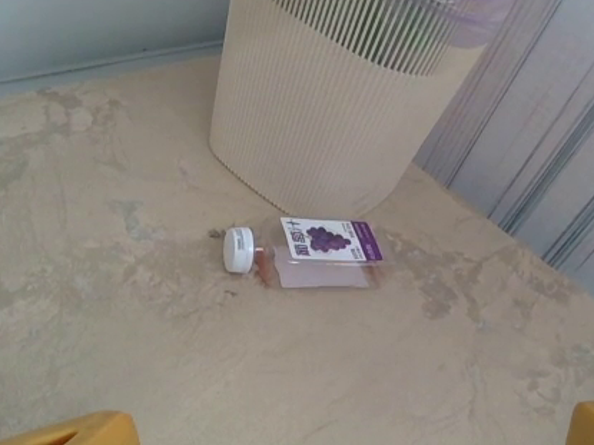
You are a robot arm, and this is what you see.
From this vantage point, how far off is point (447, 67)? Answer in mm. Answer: Around 482 millimeters.
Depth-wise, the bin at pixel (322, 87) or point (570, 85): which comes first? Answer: The bin at pixel (322, 87).
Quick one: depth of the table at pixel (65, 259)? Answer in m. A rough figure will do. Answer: Around 0.47 meters.
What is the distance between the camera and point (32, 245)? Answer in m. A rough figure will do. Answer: Around 0.47 meters.
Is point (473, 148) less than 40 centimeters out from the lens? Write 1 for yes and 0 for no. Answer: 0
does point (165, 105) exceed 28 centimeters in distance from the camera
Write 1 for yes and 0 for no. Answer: 1
